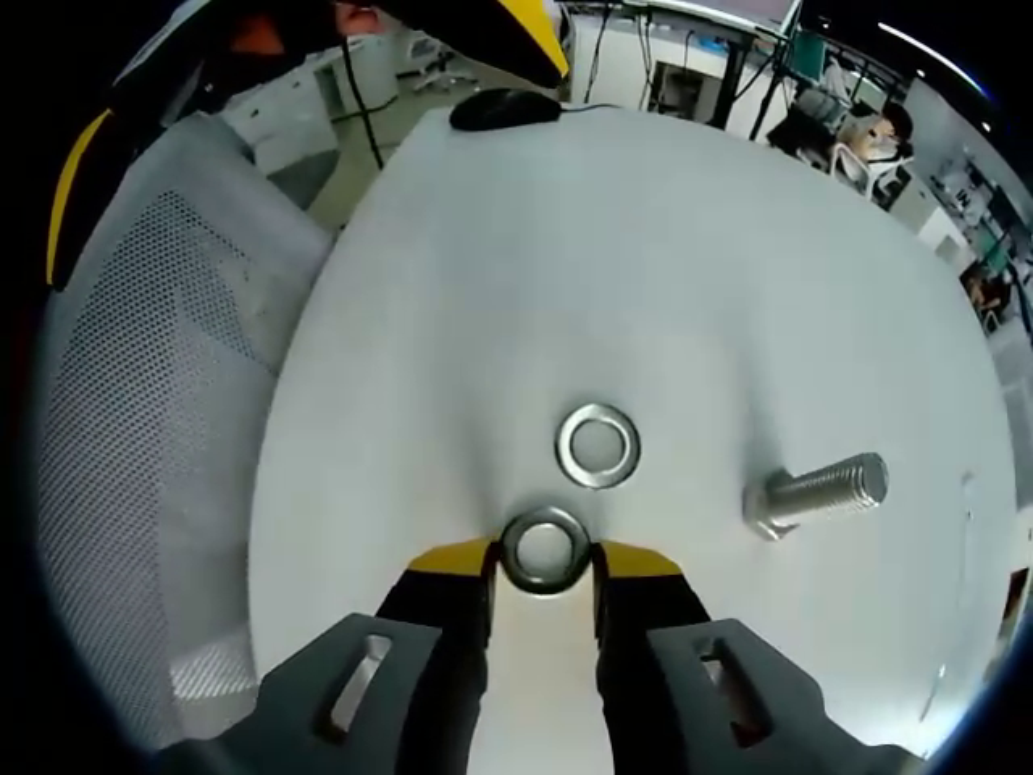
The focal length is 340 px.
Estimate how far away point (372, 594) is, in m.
0.114
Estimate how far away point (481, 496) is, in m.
0.131
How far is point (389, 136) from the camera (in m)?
1.718
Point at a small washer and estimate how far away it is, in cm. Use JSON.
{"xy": [593, 412], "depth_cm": 14.3}
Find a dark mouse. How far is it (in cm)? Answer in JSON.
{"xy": [493, 108], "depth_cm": 23.8}
